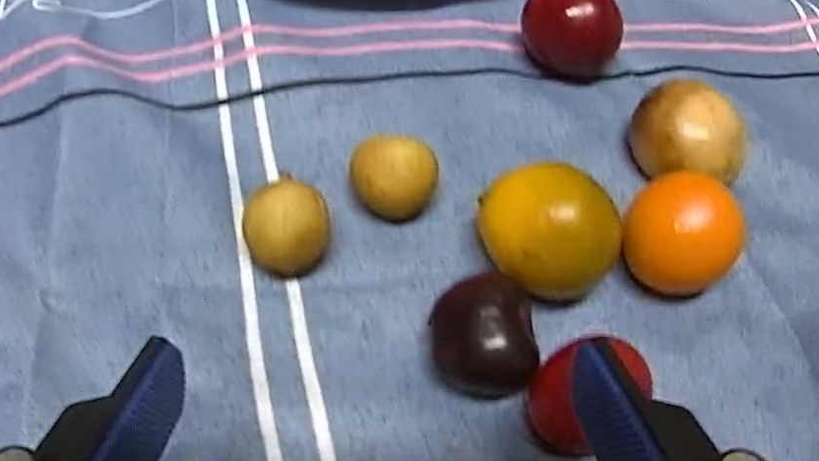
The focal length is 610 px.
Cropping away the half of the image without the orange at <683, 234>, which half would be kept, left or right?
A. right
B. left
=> A
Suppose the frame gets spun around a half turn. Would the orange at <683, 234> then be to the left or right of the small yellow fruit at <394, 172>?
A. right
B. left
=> B
